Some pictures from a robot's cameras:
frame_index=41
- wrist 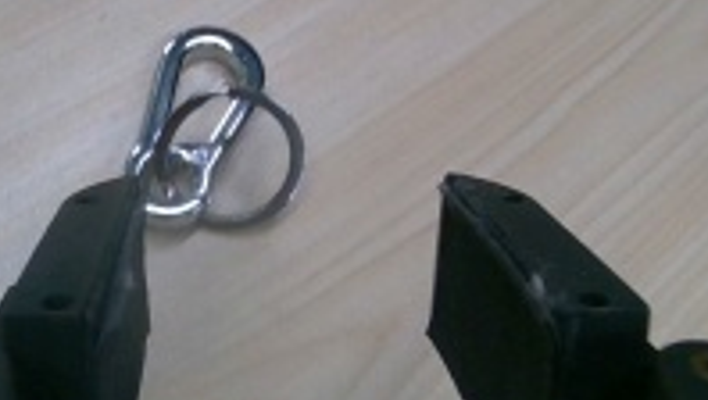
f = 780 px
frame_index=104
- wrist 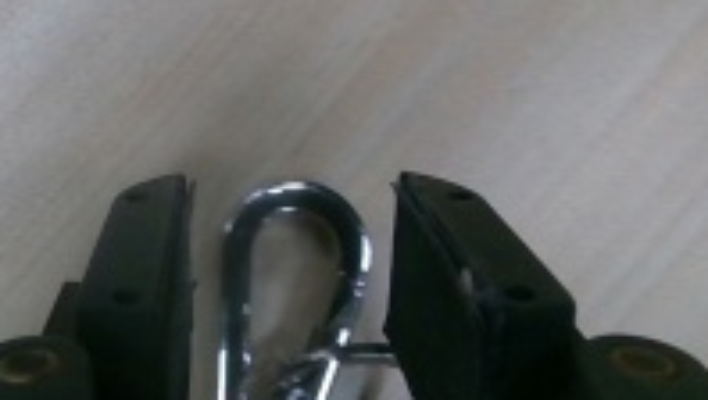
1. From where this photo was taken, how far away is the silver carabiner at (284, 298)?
12.6 centimeters
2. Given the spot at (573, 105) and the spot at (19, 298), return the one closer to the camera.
the spot at (19, 298)
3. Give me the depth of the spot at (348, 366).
13.2 centimeters
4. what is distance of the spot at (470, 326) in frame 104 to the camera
7.9 centimeters
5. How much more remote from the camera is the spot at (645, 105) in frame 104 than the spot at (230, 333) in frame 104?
2.5 centimeters
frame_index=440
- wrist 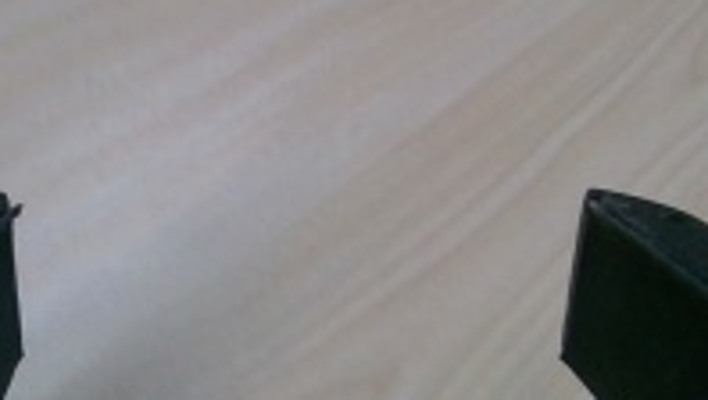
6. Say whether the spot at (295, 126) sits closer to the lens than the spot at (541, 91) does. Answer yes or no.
yes
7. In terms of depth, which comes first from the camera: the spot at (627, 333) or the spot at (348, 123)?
the spot at (627, 333)
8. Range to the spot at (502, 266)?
19.1 centimeters
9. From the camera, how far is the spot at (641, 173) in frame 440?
22.2 centimeters
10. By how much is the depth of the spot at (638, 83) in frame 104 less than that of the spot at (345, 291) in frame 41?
2.4 centimeters
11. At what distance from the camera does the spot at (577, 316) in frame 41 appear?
7.7 centimeters
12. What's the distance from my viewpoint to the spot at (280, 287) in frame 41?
16.3 centimeters
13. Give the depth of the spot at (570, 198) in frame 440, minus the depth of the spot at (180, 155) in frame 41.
4.6 centimeters
